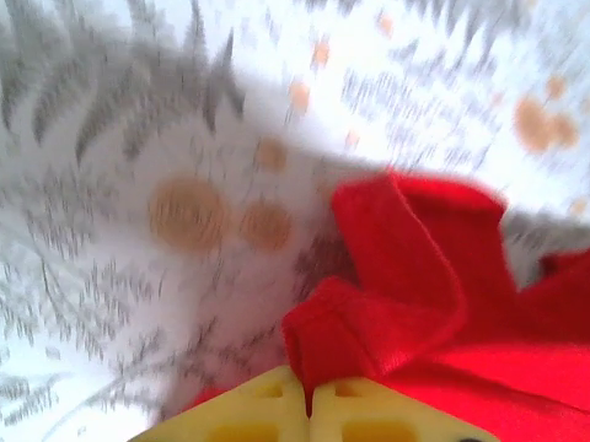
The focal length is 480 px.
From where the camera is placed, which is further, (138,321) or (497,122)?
(497,122)

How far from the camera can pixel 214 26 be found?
0.854ft

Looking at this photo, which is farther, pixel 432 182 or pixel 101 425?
pixel 432 182

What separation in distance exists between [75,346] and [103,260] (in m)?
0.038

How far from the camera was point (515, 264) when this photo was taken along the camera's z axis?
1.112 ft

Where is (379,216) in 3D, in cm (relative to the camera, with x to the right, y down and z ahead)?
(4.5, -0.2, 25.7)

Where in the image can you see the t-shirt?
(541, 372)

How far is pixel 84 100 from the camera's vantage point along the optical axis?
222 mm

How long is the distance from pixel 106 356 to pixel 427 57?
0.279m

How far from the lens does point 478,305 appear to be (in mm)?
275

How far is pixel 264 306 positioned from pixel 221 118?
0.101m

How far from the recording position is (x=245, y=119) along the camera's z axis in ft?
0.850

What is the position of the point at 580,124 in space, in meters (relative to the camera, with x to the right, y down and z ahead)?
(0.251, -0.085, 0.413)

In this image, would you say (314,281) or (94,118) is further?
(314,281)

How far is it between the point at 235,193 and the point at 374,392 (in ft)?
0.594

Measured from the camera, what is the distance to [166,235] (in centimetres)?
22.8

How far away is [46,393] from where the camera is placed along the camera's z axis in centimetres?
19.4

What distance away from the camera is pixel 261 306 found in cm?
24.4
